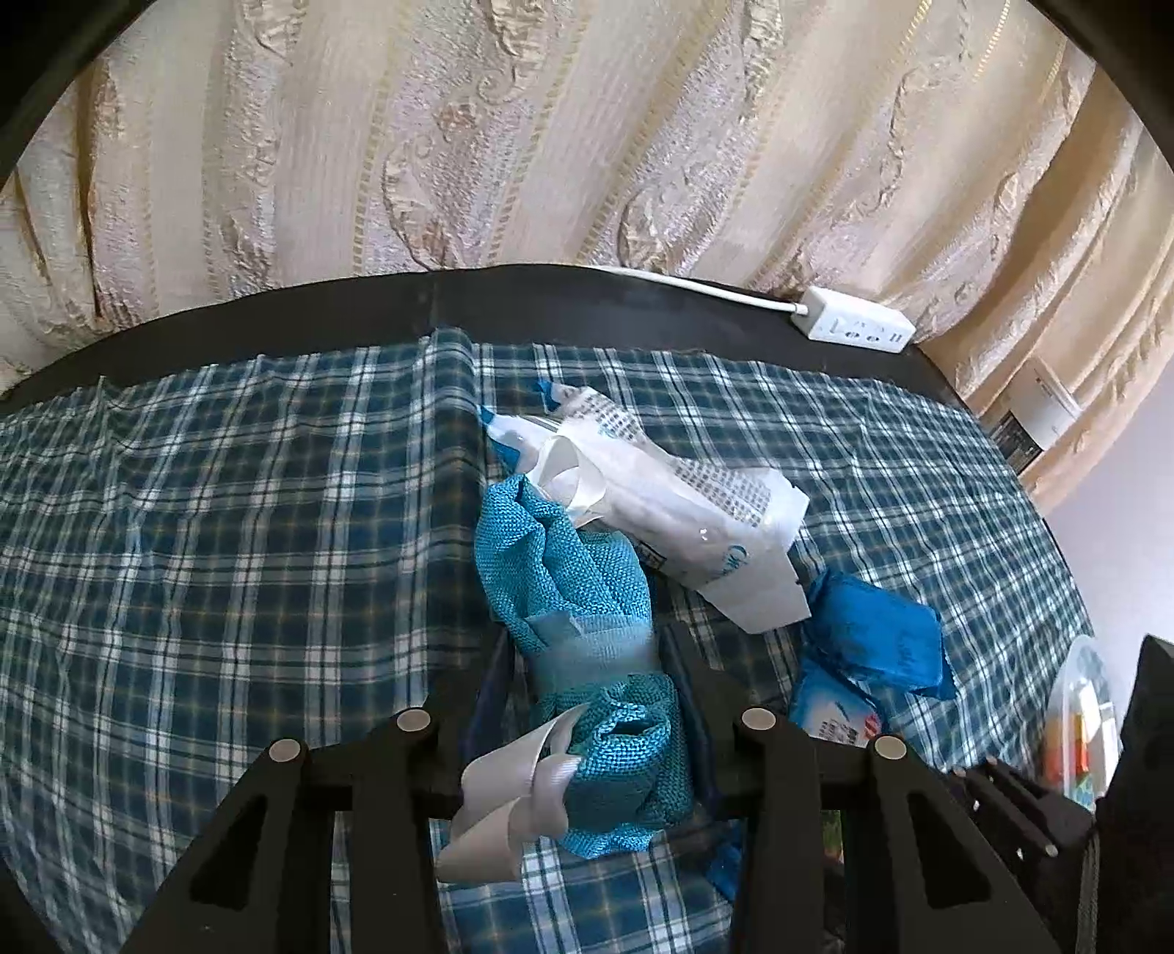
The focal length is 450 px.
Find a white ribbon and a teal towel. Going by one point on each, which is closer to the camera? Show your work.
White ribbon: pixel (511, 789), depth ~ 7.0 cm
Teal towel: pixel (569, 591), depth ~ 11.0 cm
Comparison: 7.0 < 11.0
Closer: white ribbon
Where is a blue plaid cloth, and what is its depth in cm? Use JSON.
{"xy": [238, 555], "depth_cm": 14.4}
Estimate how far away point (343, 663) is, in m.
0.14
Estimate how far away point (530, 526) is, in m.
0.12
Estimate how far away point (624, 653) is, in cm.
10.3
